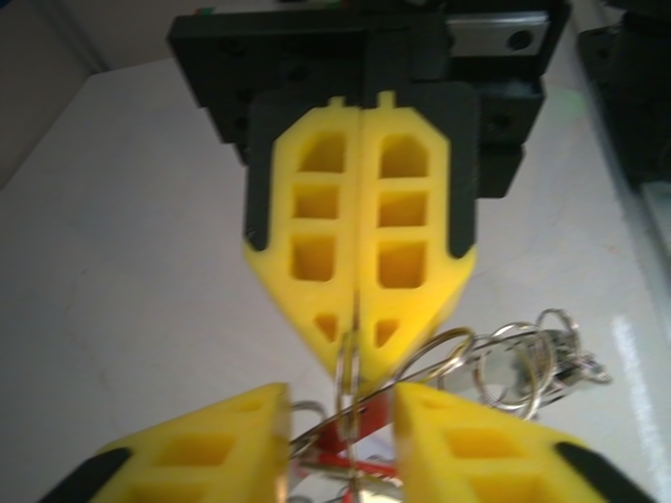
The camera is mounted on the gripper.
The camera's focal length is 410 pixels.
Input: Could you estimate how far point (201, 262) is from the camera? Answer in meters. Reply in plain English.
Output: Maybe 0.374 metres.
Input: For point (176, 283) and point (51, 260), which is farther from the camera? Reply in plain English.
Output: That would be point (51, 260).
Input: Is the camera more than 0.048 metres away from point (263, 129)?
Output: Yep
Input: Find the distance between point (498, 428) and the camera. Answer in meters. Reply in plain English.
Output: Roughly 0.070 metres.
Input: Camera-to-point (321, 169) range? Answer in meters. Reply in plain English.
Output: Roughly 0.101 metres.
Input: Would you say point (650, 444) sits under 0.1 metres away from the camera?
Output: Nope
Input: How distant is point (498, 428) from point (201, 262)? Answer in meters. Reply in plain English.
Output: Just about 0.340 metres.
